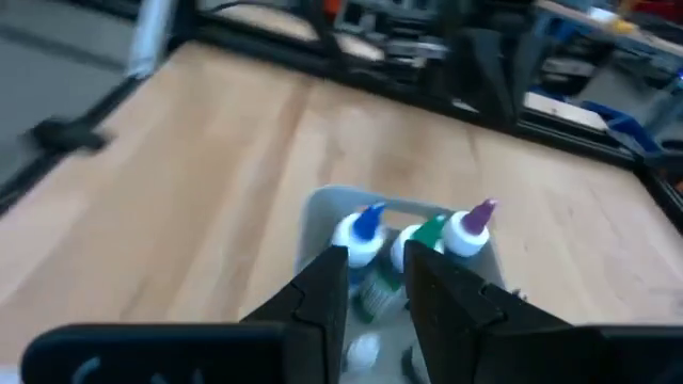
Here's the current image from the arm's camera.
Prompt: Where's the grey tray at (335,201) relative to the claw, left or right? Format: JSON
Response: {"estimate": "left"}

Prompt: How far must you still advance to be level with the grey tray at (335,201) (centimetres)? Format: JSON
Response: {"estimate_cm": 12.6}

